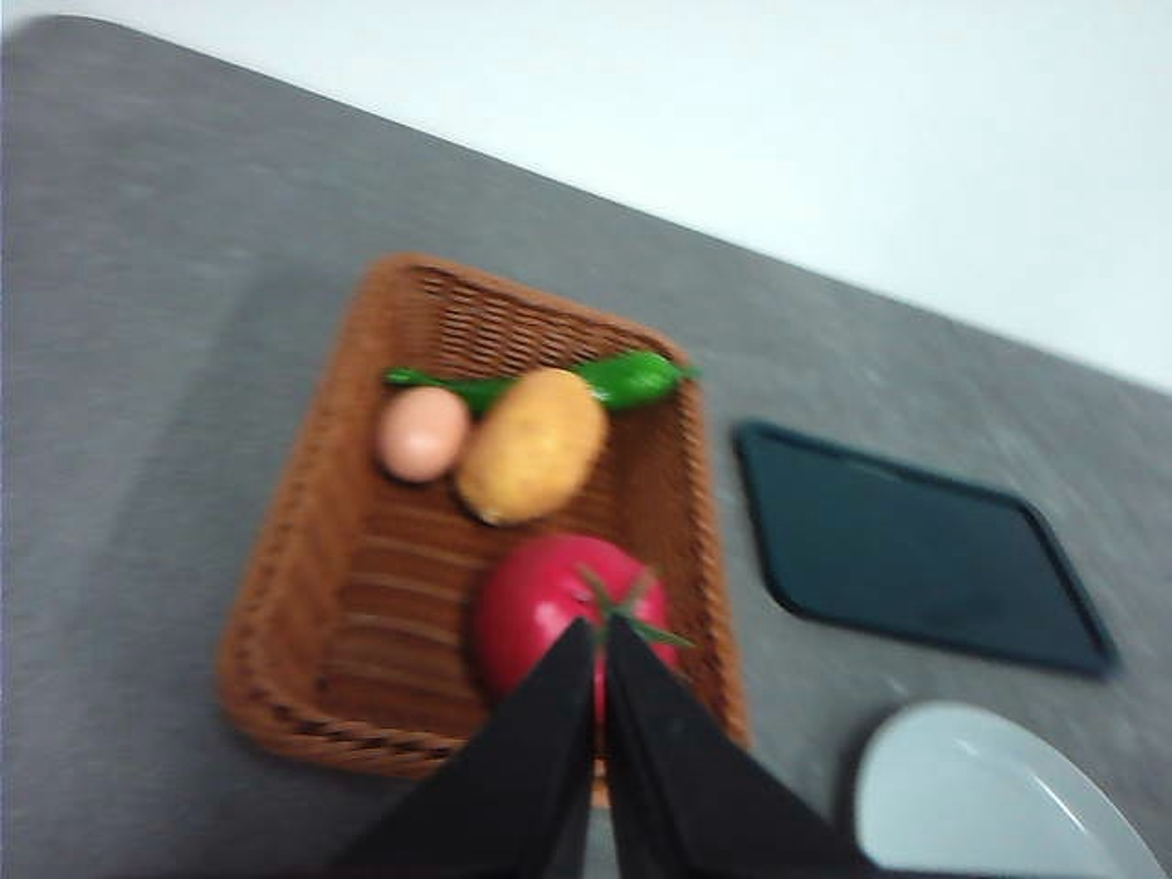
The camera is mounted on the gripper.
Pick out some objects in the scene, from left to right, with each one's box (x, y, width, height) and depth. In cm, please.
- brown tray: [220, 255, 527, 521], 34.8 cm
- brown egg: [375, 386, 96, 97], 39.6 cm
- green chili pepper: [383, 350, 317, 66], 47.0 cm
- yellow potato: [456, 368, 152, 158], 38.6 cm
- red tomato: [472, 535, 206, 185], 32.0 cm
- white plate: [855, 701, 312, 178], 43.0 cm

